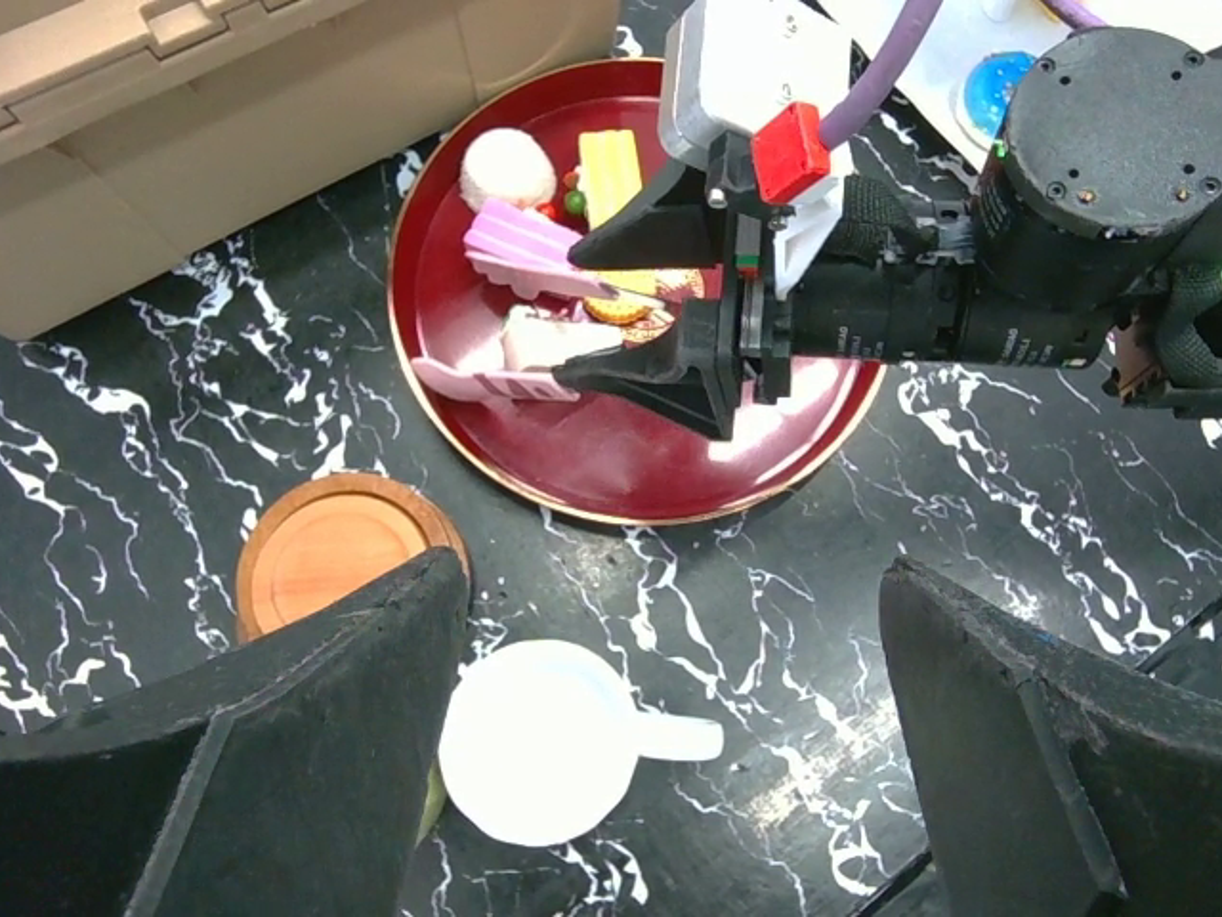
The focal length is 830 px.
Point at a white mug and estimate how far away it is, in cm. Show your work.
Location: (547, 740)
Edges: (516, 644), (612, 807)
Size in the image = √((612 - 516)² + (807 - 644)²) = 189 px
Actual size ≈ 8.3 cm
Distance from the camera = focal length · actual size / size in the image = 830 · 8.3 / 189 = 36.4 cm
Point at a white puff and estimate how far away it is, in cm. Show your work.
Location: (508, 172)
Edges: (461, 171), (551, 165)
Size in the image = √((551 - 461)² + (171 - 165)²) = 90 px
Actual size ≈ 5.3 cm
Distance from the camera = focal length · actual size / size in the image = 830 · 5.3 / 90 = 48.9 cm
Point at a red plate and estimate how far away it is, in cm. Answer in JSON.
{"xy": [592, 457], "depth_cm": 48.3}
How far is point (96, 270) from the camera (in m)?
0.45
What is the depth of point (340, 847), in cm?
9.7
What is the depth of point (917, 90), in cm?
54.4
